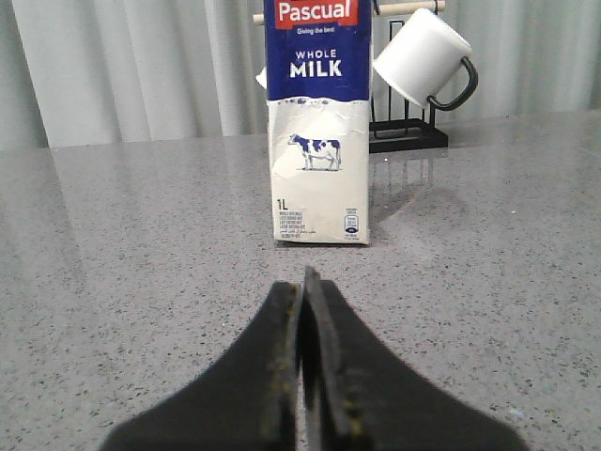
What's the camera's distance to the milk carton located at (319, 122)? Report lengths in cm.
32.4 centimetres

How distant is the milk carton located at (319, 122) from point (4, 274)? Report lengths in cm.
26.7 centimetres

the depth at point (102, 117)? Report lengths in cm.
75.8 centimetres

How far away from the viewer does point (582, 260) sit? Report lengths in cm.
31.6 centimetres

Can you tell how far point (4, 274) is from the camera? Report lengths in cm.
35.7 centimetres

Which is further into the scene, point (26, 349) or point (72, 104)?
point (72, 104)

